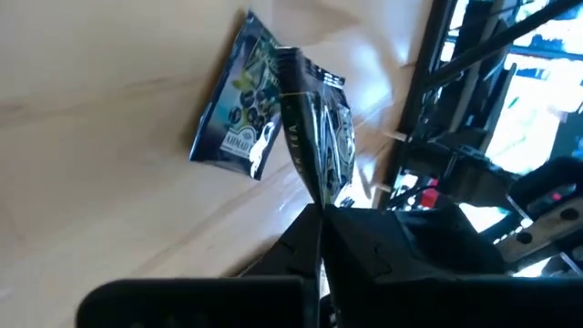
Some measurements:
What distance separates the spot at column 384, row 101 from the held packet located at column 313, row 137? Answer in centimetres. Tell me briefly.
About 30.3 centimetres.
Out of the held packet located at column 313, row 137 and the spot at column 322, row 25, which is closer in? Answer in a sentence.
Pretty sure it's the held packet located at column 313, row 137.
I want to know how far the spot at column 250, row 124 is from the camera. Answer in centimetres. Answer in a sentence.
That's 15.4 centimetres.
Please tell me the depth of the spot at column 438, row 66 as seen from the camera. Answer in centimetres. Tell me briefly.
44.4 centimetres from the camera.
